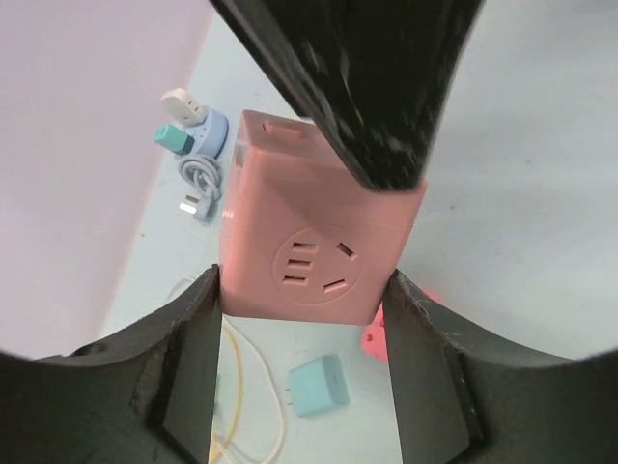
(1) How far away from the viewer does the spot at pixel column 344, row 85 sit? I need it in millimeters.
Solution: 70 millimeters
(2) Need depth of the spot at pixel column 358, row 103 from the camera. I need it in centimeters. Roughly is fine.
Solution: 7 centimeters
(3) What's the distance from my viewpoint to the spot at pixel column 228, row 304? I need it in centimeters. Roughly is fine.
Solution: 13 centimeters
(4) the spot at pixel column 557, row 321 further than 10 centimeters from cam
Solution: yep
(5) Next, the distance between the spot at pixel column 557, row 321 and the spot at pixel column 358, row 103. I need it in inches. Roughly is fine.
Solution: 10 inches
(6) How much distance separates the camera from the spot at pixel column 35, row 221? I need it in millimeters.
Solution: 587 millimeters
